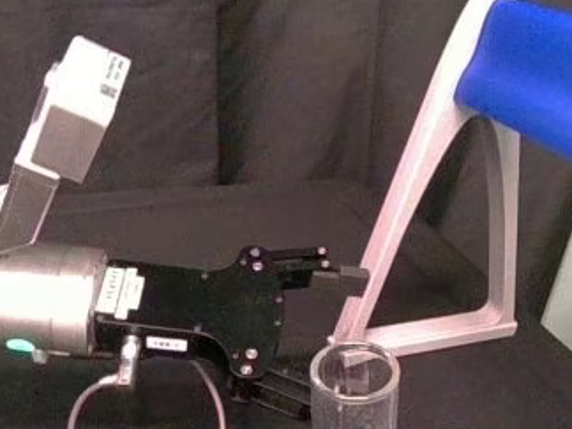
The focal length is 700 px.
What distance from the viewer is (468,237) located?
3.090ft

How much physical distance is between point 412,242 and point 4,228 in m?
0.483

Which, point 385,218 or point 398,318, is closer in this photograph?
point 385,218

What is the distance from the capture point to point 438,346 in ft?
1.826

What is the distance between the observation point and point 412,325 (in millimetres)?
563

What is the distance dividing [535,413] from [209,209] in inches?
16.28

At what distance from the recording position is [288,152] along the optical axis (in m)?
0.850

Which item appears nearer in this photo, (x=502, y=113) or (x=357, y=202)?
(x=502, y=113)

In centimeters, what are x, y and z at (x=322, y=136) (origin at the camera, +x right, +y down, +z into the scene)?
(4.4, -9.4, 85.0)

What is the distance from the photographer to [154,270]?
0.380m

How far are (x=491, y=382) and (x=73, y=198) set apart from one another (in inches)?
19.21

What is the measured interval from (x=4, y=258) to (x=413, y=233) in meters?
0.483

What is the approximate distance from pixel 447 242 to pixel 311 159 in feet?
0.708

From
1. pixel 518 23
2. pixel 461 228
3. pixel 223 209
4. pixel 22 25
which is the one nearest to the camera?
pixel 518 23

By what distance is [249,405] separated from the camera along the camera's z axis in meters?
0.472

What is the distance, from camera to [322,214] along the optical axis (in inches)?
30.58

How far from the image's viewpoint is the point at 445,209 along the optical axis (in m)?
0.936

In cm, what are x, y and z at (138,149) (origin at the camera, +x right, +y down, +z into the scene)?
(-16.5, -7.3, 78.8)

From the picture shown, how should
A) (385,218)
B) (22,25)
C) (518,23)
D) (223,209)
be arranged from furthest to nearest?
(223,209), (22,25), (385,218), (518,23)

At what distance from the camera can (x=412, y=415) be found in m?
0.484

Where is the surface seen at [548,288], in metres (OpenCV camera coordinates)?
(0.390, 0.111, 1.022)

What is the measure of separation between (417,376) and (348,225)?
0.860 feet

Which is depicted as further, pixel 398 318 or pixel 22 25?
pixel 22 25
